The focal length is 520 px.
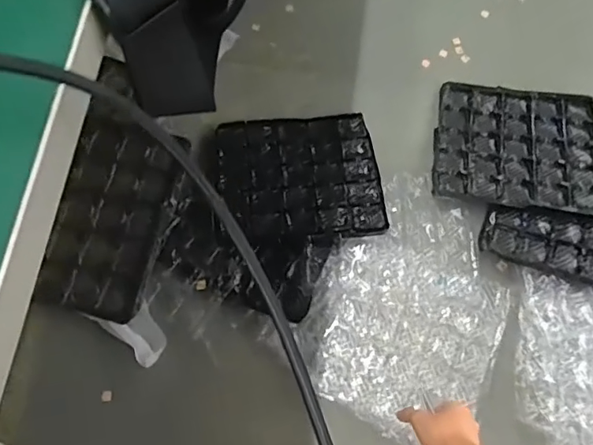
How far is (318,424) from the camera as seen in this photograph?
0.21 m

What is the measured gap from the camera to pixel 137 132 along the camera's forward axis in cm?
95.0

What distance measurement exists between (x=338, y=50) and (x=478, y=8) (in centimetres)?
32.1

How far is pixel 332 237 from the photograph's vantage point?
34.46 inches

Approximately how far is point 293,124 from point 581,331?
609 mm

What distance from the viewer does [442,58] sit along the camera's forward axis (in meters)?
1.05

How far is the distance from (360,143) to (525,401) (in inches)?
20.06

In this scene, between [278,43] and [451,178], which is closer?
[451,178]

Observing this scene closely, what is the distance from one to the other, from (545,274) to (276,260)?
441 mm

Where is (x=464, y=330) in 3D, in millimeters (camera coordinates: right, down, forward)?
(270, 174, 837)

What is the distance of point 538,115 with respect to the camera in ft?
3.25

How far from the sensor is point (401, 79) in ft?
3.40

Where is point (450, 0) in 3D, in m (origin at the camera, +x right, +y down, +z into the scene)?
(0.330, -0.475, 1.111)

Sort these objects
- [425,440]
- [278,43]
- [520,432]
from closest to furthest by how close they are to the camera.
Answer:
[425,440] → [520,432] → [278,43]

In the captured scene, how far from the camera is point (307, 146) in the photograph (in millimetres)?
964

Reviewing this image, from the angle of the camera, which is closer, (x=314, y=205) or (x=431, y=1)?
(x=314, y=205)

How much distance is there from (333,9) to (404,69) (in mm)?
210

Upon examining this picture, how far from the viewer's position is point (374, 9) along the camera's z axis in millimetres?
1096

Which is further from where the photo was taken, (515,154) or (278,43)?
(278,43)

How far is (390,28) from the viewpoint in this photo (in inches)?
42.44

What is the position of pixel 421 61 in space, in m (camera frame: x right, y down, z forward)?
(0.252, -0.326, 1.048)

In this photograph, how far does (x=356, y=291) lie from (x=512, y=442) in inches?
12.72

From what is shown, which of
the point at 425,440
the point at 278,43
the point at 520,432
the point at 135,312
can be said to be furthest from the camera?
the point at 278,43
